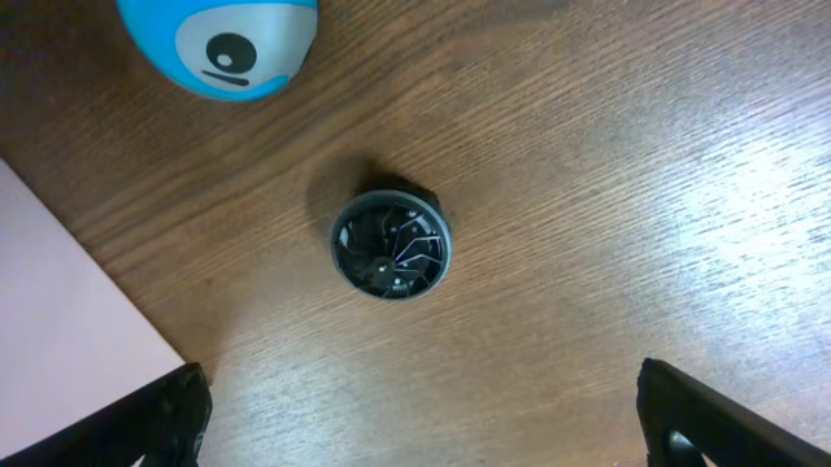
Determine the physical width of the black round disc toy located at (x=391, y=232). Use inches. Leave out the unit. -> 2.0
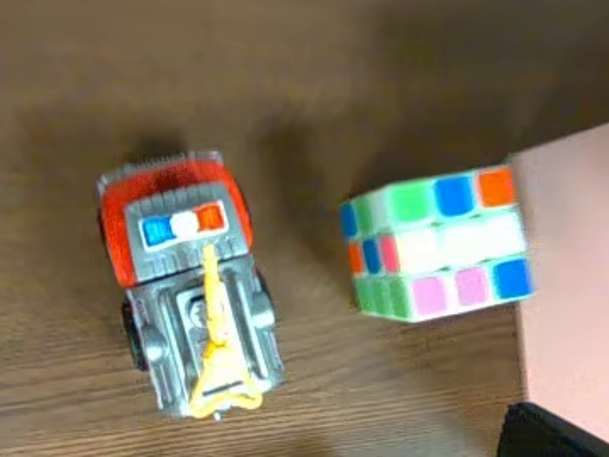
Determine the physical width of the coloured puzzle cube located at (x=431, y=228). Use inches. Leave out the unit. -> 3.0
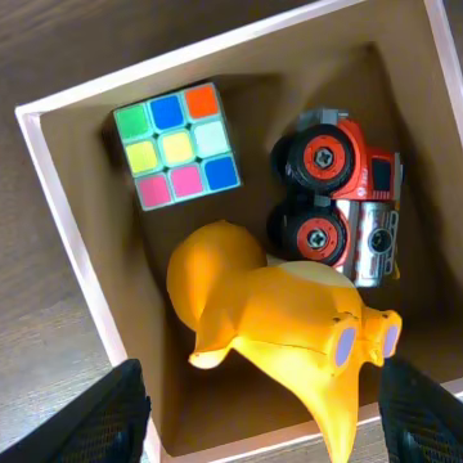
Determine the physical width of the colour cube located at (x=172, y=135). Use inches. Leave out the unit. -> 2.2
